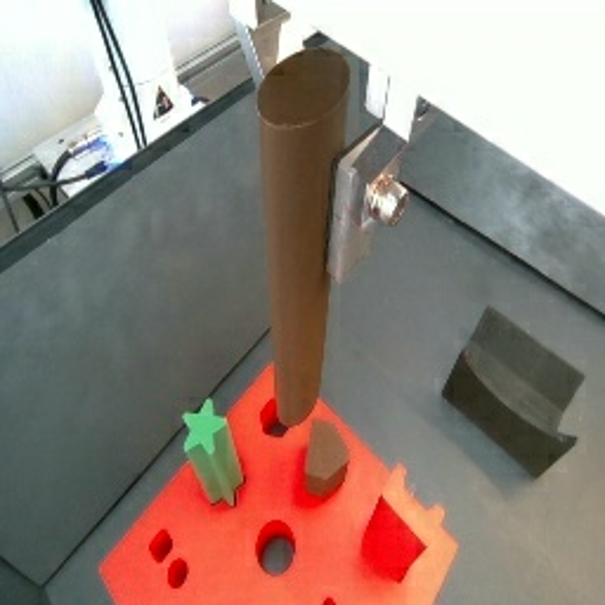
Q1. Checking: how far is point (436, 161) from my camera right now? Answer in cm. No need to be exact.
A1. 61

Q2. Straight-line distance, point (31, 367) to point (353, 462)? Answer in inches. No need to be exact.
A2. 13

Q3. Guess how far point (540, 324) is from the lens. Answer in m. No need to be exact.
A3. 0.50

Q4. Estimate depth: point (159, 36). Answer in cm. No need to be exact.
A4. 53

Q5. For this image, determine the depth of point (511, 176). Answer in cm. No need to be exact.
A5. 55

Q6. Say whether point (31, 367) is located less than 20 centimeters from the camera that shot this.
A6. no

